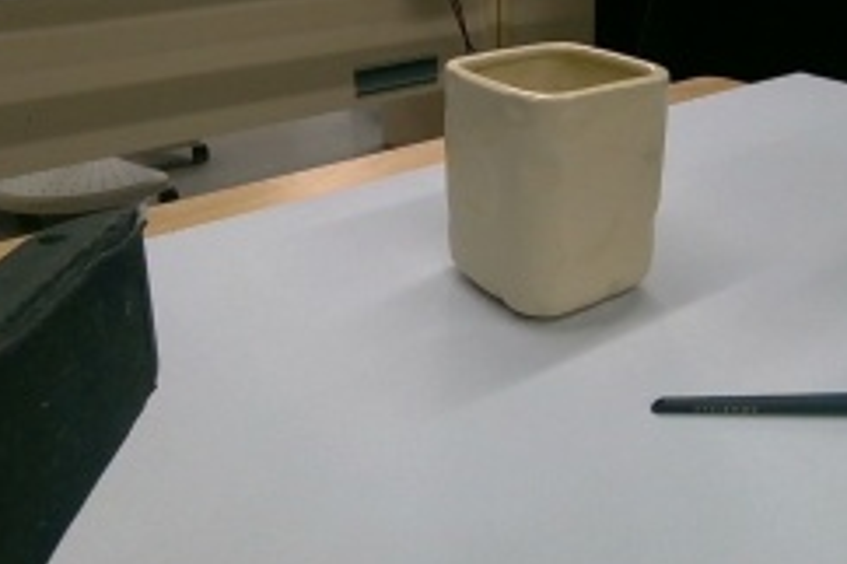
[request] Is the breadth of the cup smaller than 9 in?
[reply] yep
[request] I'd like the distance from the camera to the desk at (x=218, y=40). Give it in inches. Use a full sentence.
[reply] The distance from the camera to the desk is 57.4 in.
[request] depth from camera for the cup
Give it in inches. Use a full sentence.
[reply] The cup sits 12.3 in from the camera.
